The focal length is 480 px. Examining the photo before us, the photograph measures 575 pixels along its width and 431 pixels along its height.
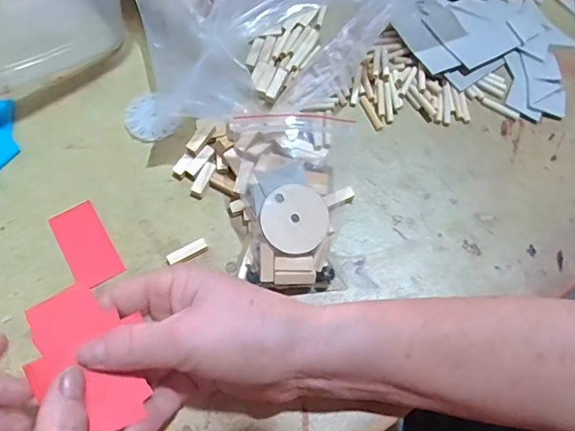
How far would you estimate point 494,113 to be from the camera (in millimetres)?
367

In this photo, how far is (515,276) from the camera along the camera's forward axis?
323mm

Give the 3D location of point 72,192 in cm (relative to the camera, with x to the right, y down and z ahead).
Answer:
(-15.1, -1.6, 33.8)

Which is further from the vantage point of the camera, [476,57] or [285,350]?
[476,57]

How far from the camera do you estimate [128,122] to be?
35.6cm

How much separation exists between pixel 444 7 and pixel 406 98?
0.090m

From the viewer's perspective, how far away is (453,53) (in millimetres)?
374

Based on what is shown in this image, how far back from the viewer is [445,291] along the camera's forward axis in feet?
1.035

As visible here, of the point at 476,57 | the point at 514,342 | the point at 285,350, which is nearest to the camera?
the point at 285,350

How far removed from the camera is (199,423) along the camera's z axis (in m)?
0.281

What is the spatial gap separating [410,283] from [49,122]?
0.940ft

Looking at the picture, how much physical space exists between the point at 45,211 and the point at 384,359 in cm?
24.7

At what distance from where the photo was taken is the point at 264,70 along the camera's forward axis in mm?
367

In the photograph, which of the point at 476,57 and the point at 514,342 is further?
the point at 476,57

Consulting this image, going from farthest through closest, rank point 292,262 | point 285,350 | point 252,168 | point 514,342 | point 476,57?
point 476,57 > point 252,168 > point 292,262 > point 514,342 > point 285,350

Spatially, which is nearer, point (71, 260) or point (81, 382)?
point (81, 382)

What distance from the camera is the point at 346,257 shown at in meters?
0.323

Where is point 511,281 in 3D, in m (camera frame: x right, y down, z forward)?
(0.152, 0.045, 0.321)

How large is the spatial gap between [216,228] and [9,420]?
0.158m

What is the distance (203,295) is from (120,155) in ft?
0.520

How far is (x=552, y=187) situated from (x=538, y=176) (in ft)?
0.041

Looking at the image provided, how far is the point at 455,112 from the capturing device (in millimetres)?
364

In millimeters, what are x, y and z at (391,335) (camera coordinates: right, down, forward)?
(53, 61, 240)
